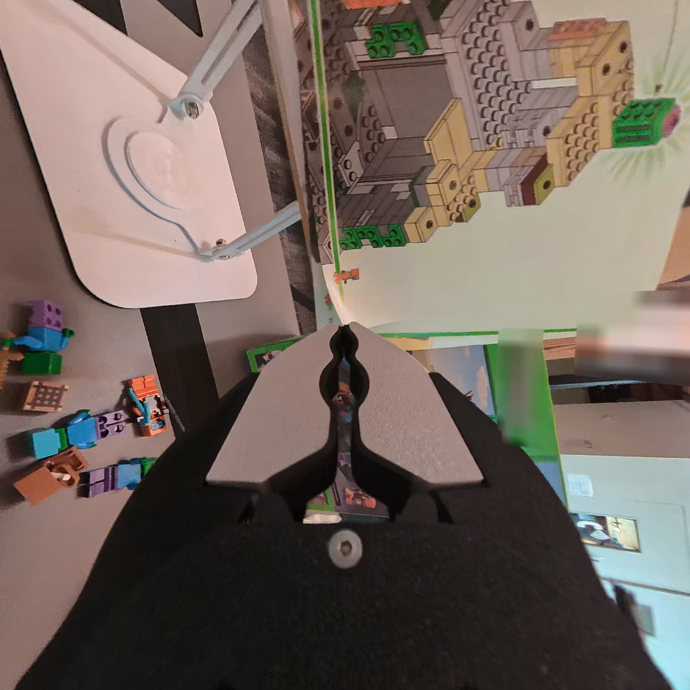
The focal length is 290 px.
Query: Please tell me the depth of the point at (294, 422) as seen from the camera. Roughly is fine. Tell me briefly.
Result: The distance between the lens and the point at (294, 422) is 8 centimetres.
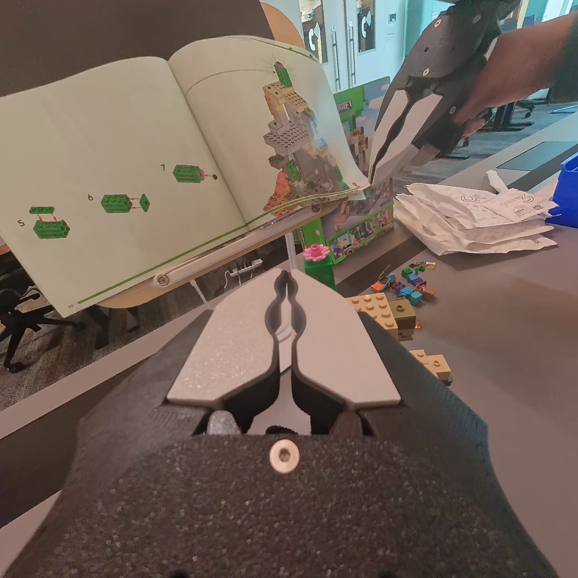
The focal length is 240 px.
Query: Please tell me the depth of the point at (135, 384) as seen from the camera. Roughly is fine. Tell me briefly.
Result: The distance between the lens and the point at (135, 384) is 7 centimetres.
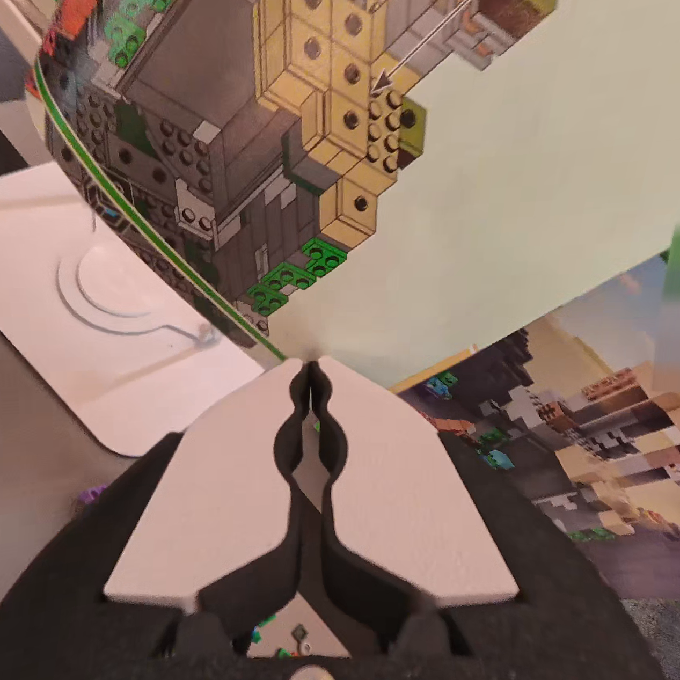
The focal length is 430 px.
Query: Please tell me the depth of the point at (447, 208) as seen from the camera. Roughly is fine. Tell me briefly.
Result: The distance between the lens and the point at (447, 208) is 11 centimetres.
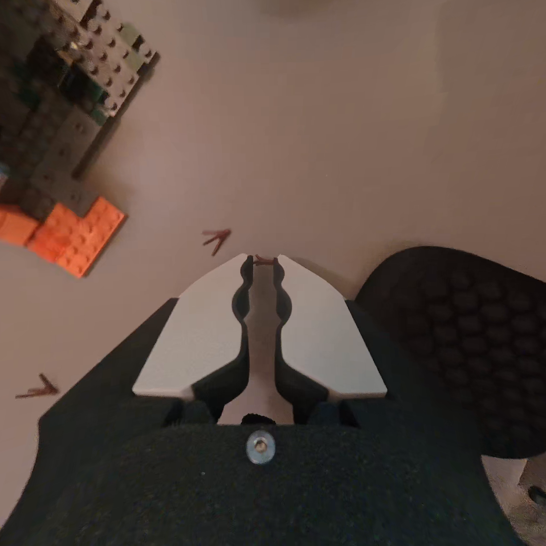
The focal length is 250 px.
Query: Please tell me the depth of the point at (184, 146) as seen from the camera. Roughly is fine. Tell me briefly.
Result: The distance between the lens and the point at (184, 146) is 14 centimetres.
